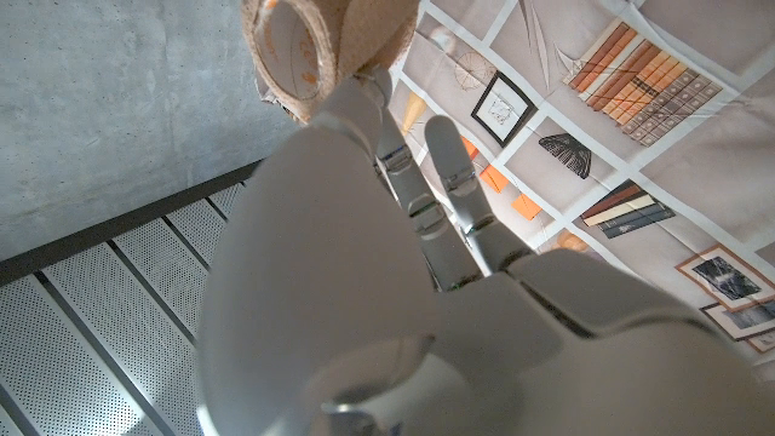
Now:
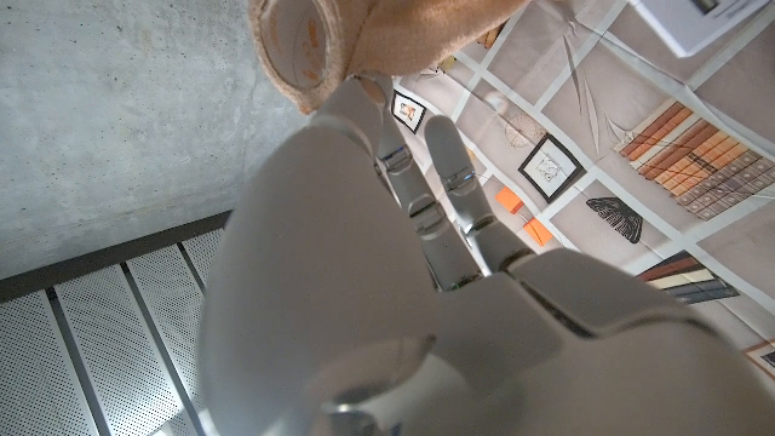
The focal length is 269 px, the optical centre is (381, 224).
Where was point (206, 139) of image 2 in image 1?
[116, 114]
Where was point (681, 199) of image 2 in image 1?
[626, 127]
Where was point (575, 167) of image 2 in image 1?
[527, 106]
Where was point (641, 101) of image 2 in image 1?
[588, 24]
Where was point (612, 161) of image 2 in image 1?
[561, 95]
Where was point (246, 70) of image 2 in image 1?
[151, 22]
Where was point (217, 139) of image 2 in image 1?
[131, 113]
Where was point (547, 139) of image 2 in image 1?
[498, 78]
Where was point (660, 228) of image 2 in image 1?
[607, 159]
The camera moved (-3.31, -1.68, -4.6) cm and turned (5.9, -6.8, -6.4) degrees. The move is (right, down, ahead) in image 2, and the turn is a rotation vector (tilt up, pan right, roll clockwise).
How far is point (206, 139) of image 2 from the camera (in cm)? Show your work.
In image 1: (116, 114)
Lens distortion: small, but non-square pixels can throw off triangulation
Depth by eye ≈ 105.2 cm
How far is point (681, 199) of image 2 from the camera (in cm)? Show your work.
In image 1: (626, 127)
Lens distortion: small, but non-square pixels can throw off triangulation
Depth by eye ≈ 48.3 cm
